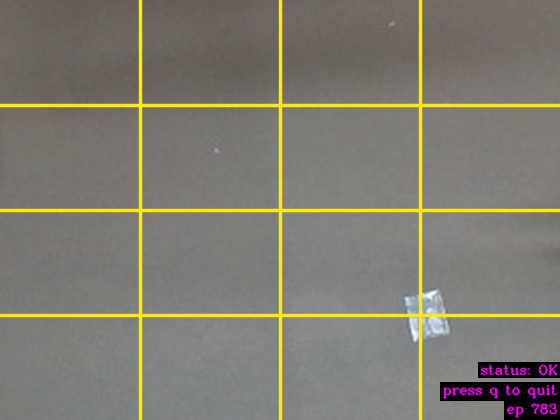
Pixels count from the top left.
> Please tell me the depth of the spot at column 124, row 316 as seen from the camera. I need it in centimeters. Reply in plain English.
Roughly 54.4 cm.
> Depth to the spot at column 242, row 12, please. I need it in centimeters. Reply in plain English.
I'd estimate 54.6 cm.
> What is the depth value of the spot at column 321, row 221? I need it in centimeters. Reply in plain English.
I'd estimate 54.0 cm.
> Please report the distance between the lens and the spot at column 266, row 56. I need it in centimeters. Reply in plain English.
That's 54.4 cm.
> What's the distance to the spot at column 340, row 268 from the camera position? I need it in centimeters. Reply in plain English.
Approximately 53.9 cm.
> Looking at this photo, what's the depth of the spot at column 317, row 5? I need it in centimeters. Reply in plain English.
Looks like 54.4 cm.
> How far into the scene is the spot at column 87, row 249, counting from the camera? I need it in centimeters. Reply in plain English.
About 54.6 cm from the camera.
